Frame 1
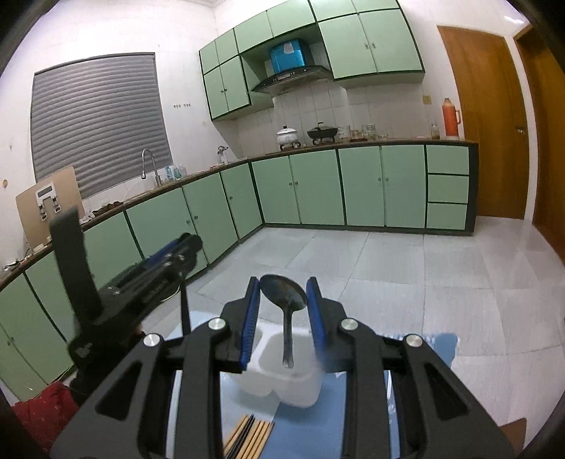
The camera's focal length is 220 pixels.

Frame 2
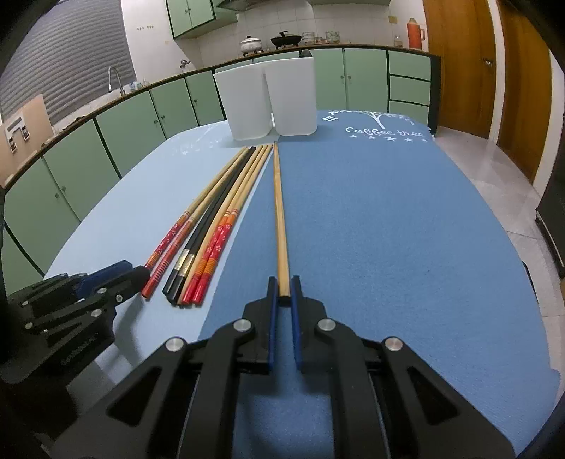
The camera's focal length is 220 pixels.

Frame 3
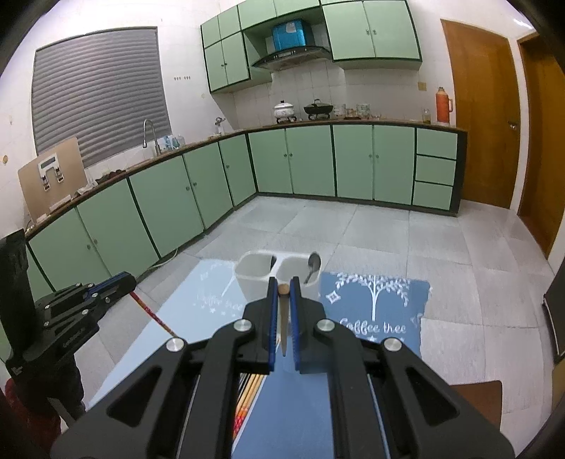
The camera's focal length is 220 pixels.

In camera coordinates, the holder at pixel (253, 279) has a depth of 0.36 metres.
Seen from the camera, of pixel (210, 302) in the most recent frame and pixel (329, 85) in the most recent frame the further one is pixel (329, 85) in the most recent frame.
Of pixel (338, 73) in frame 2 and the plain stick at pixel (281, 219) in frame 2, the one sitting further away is pixel (338, 73) in frame 2.
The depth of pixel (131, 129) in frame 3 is 1.49 metres.
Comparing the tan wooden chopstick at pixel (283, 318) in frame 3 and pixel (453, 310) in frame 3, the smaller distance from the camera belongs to the tan wooden chopstick at pixel (283, 318) in frame 3.
